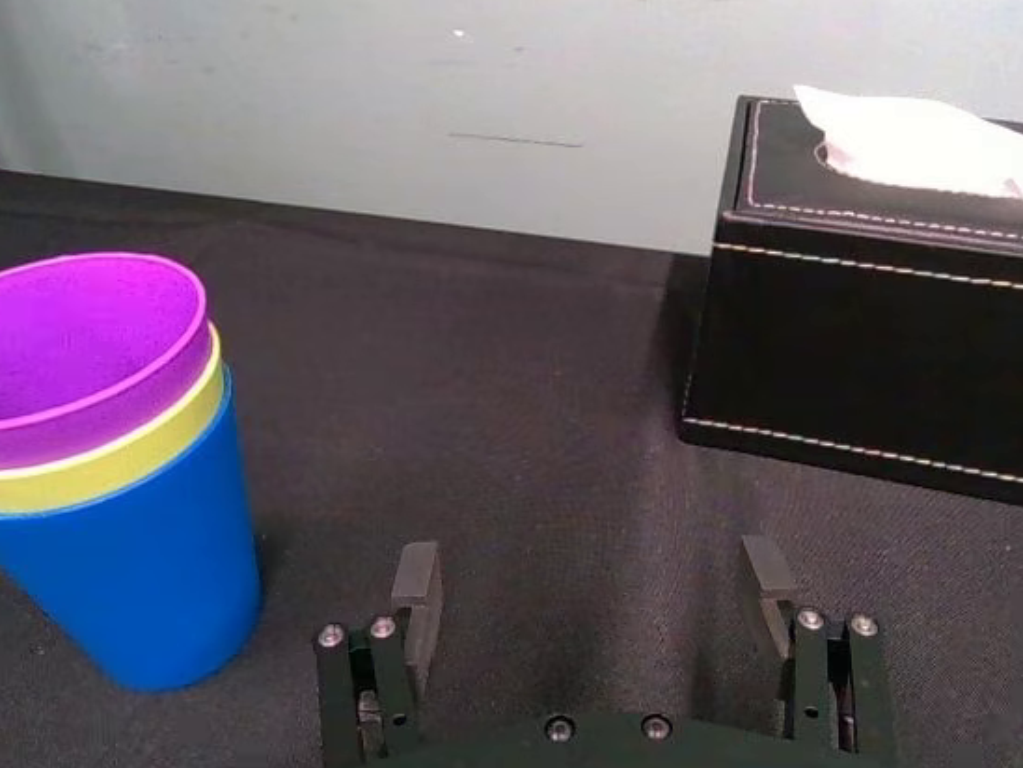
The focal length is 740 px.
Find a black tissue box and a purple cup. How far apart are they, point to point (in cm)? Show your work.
Black tissue box: pixel (917, 356), depth: about 23.4 cm
Purple cup: pixel (66, 342), depth: about 18.2 cm
Difference across the image: about 23.9 cm
Depth difference = 23.4 - 18.2 = 5.2 cm
Distance = sqrt(difference across the image^2 + depth difference^2) = sqrt(23.9^2 + 5.2^2) = 24.5 cm
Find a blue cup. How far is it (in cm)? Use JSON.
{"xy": [116, 563], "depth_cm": 15.6}
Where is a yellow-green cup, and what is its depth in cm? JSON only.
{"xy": [79, 468], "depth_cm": 13.9}
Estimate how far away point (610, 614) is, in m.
0.219
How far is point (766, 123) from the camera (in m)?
0.293
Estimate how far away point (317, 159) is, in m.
0.728
